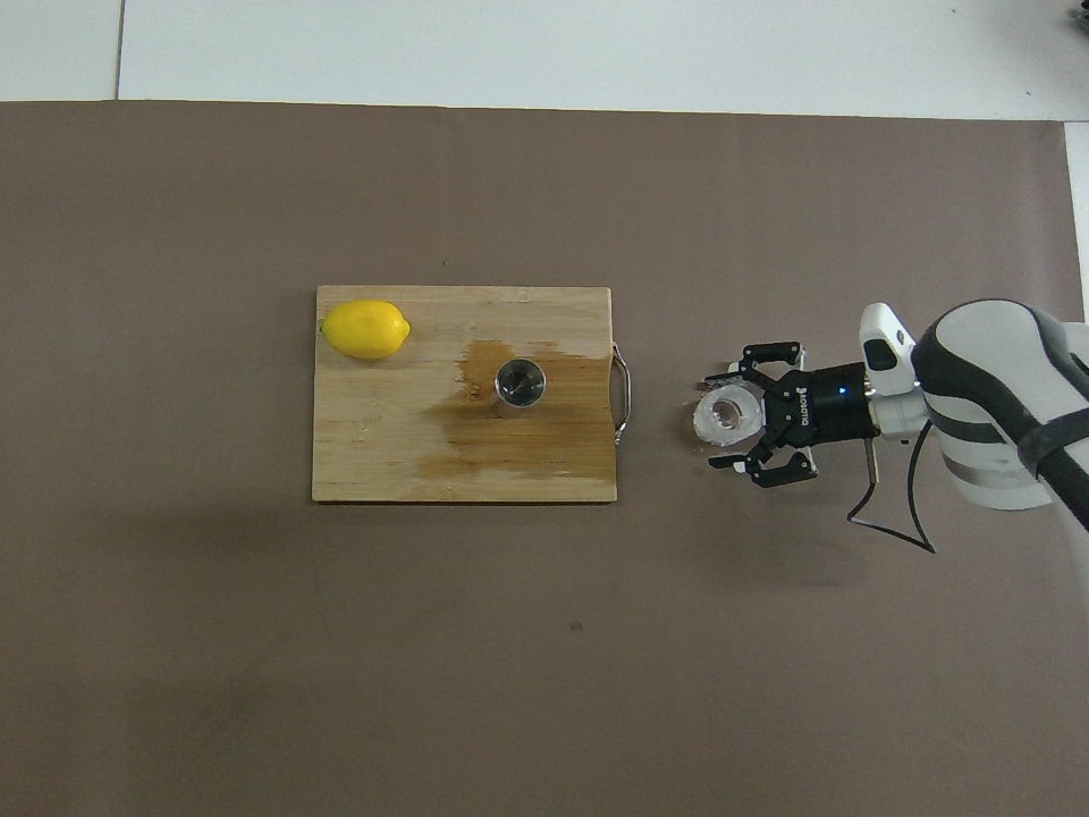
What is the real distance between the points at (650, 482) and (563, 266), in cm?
26.7
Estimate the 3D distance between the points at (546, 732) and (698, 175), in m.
0.661
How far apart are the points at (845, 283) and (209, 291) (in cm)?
73.7
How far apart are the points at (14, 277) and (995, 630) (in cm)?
117.0
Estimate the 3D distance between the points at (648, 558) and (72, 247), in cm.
74.4
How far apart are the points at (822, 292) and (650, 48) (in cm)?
36.2
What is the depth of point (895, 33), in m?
0.963
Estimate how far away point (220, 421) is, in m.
0.883
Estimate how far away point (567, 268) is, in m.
0.901
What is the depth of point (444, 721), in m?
0.838
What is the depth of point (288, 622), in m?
0.848
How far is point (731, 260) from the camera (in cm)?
90.4
